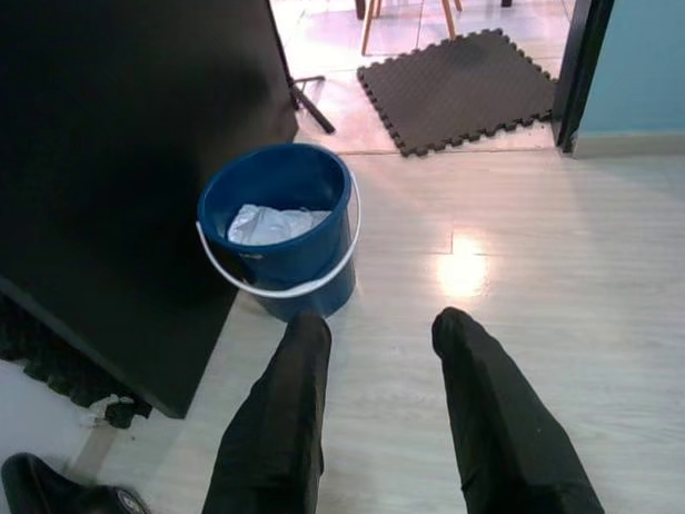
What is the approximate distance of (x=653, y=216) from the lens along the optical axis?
3.064 ft

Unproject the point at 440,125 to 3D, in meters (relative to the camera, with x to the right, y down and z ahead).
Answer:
(0.264, -0.353, 1.223)

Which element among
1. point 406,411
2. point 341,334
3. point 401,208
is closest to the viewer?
point 406,411

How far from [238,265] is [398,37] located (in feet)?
3.88

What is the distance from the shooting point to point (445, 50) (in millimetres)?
1452

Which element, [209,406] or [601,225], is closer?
[209,406]

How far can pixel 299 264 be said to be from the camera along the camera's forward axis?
0.76 metres

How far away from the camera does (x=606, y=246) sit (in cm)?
90.9

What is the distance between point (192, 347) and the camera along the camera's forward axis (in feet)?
2.77

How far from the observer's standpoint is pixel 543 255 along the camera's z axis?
920mm

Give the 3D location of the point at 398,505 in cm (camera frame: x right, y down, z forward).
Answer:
(8.5, 37.5, 68.5)

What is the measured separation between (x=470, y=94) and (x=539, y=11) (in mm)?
557

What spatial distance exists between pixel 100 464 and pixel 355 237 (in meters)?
0.59

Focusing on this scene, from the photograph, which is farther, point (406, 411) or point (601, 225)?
point (601, 225)

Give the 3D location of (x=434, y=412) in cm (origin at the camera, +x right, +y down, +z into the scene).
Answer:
(15.4, 26.1, 76.5)

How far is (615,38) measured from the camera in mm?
887

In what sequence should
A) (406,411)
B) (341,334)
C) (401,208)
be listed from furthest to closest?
1. (401,208)
2. (341,334)
3. (406,411)

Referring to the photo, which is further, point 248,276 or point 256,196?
point 256,196

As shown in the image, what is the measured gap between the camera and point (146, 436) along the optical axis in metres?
0.81

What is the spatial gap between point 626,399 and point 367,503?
17.56 inches

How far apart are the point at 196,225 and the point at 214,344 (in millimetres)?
240

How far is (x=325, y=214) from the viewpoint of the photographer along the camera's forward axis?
901 millimetres

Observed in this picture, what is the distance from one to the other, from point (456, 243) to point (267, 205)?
40.6 centimetres
